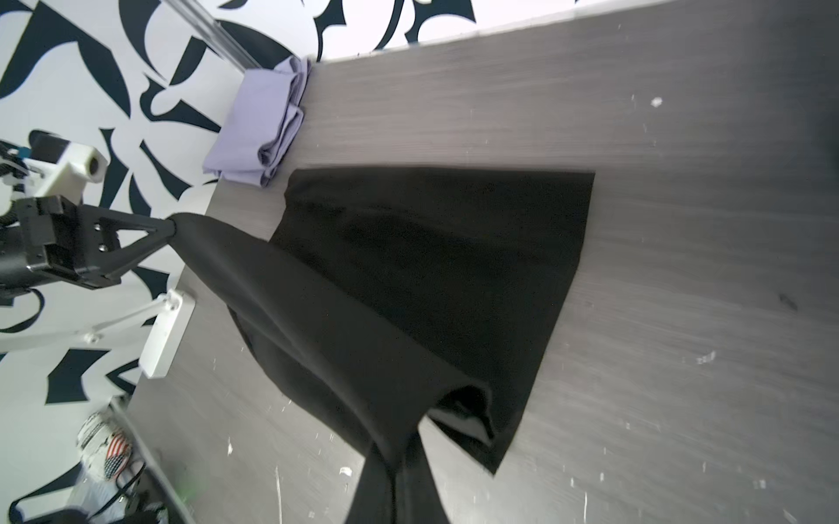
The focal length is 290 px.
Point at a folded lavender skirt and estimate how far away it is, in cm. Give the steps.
Position in the image: (258, 131)
Edge pixels: (235, 181), (292, 56)
Size in the image = √((292 − 235)² + (181 − 56)²) = 137 px
Actual size ≈ 25.3 cm
Distance from the camera = focal length × actual size ÷ size in the image = 290 × 25.3 ÷ 137 = 53.6 cm
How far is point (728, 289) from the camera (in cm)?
21.7
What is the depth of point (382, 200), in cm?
40.0
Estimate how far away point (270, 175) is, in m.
0.546
